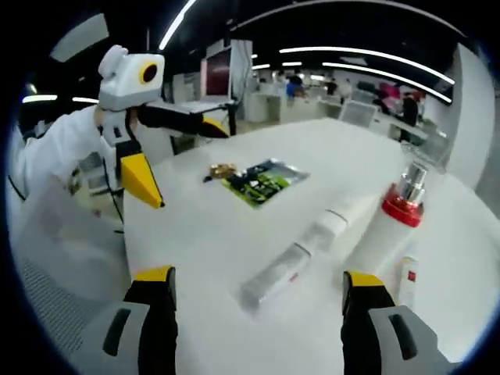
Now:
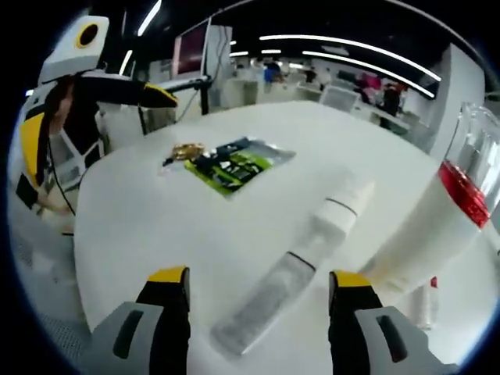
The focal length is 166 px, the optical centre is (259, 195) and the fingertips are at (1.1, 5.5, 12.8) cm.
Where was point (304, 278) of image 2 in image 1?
[303, 260]
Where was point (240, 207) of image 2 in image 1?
[265, 216]
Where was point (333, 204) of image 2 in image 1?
[330, 214]
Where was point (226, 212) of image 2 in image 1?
[254, 220]
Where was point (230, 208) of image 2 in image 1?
[257, 218]
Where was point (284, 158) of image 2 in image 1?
[300, 179]
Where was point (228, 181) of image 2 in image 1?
[256, 196]
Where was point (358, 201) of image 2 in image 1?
[350, 212]
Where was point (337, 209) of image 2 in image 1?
[332, 218]
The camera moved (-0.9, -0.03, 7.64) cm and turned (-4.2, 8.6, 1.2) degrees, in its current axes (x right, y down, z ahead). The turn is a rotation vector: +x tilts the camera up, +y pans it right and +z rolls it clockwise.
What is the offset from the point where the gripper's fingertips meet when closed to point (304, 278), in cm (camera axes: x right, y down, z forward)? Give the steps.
In image 1: (303, 260)
Lens distortion: too large to triangulate
Depth by eye ~ 10.1 cm
Right of the camera ~ 3.1 cm
Down from the camera ~ 5.8 cm
From the fingertips = (right, down, depth) - fingertips = (3.1, 5.8, 10.1) - (1.1, 5.5, 12.8) = (2.0, 0.3, -2.7) cm
Would the fingertips close on that exact spot? maybe
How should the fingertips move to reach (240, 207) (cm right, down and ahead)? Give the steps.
In image 1: (265, 216)
Lens distortion: small
Without the rotation = (265, 216) rotated by (4.2, -8.6, -1.2) degrees = (240, 204)
Disparity in y = 204 - 207 = -3 px, too small to triangulate
Depth by eye ~ 18.5 cm
Right of the camera = (x - centre x) * depth / focal length = (240 - 259) * 18.5 / 166 = -2.1 cm
Down from the camera = (y - centre y) * depth / focal length = (207 - 195) * 18.5 / 166 = 1.3 cm
From the fingertips = (right, down, depth) - fingertips = (-2.1, 1.3, 18.5) - (1.1, 5.5, 12.8) = (-3.2, -4.2, 5.7) cm
Would the fingertips close on that exact spot? no
